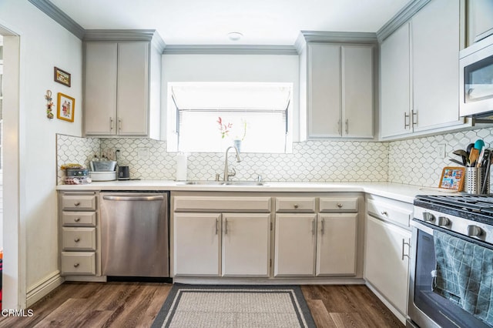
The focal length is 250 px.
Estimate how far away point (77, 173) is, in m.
2.461
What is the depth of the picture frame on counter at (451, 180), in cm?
205.3
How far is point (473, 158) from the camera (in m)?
1.824
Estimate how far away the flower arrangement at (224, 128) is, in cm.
322.1
